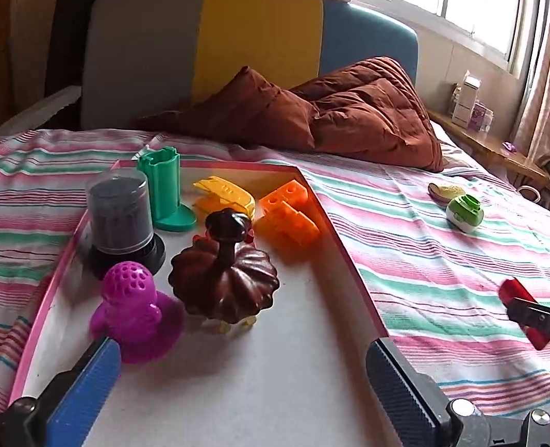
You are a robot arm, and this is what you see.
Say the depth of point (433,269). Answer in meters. approximately 0.287 meters
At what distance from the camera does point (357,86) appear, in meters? approximately 0.642 meters
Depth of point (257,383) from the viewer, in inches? approximately 6.1 inches
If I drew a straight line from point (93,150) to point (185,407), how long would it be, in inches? approximately 14.2 inches
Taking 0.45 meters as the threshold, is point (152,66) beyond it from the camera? yes
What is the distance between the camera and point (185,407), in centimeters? approximately 13.5 centimeters
